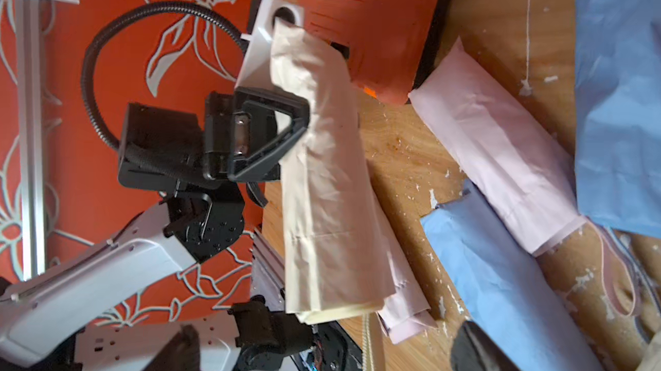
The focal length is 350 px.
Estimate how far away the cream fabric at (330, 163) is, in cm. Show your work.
Real size ≈ 15.8 cm
Edges: (323, 41), (341, 318)
Size in pixels = sqrt((341 - 323)^2 + (318 - 41)^2) = 278 px
Depth = focal length * real size / size in pixels = 350 * 15.8 / 278 = 19.9 cm
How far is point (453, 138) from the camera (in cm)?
30.0
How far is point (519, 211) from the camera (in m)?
0.254
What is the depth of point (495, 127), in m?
0.270
